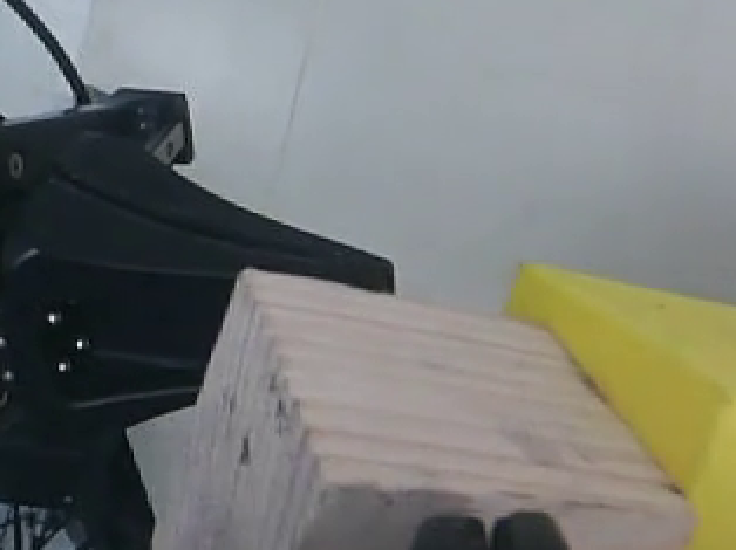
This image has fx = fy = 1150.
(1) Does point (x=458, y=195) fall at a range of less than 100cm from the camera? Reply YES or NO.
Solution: YES.
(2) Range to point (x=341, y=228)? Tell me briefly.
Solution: Somewhere near 69.2cm.
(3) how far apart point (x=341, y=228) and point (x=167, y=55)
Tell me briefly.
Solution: Around 64.9cm, point to point.
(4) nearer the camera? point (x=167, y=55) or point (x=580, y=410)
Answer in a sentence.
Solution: It's point (x=580, y=410).
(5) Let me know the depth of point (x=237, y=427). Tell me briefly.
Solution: Somewhere near 15.0cm.
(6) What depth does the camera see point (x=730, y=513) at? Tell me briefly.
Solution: Roughly 14.4cm from the viewpoint.
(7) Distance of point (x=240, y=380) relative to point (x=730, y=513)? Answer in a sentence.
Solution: My estimate is 6.6cm.
